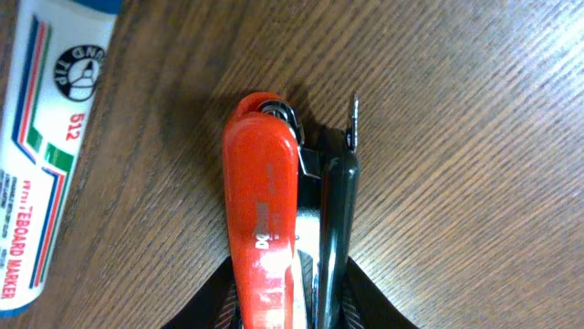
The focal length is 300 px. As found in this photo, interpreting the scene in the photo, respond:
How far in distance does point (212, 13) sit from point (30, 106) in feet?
0.142

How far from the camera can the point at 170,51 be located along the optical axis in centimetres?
7.0

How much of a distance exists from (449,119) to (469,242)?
0.045 meters

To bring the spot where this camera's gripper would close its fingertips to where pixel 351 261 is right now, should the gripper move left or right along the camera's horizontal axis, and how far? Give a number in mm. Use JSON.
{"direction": "right", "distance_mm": 18}

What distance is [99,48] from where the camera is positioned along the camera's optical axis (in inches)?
2.46

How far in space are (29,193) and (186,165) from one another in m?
0.037

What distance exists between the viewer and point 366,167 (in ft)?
0.276

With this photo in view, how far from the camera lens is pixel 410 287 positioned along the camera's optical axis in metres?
0.105

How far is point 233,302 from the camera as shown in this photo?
75mm

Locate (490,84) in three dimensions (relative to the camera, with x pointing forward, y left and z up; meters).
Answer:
(0.074, -0.050, 0.020)

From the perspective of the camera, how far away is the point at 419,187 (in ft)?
0.286

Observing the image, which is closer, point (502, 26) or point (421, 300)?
point (502, 26)

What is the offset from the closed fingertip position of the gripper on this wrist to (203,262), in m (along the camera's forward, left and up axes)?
(0.005, 0.029, 0.001)

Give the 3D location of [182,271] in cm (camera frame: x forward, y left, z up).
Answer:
(10.2, 3.8, -3.7)

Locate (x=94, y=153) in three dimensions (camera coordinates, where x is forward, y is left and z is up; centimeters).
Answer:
(8.2, 5.5, 0.3)

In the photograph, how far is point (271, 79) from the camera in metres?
0.073

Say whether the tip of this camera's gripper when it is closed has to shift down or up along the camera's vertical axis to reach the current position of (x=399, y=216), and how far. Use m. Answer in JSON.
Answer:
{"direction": "up", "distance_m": 0.018}

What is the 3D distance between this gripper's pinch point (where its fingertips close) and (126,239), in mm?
54

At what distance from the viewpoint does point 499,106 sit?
2.99 inches

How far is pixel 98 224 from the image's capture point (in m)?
0.093

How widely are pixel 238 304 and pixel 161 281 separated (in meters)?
0.043

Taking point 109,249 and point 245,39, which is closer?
point 245,39

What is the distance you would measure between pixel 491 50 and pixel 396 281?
0.077 m
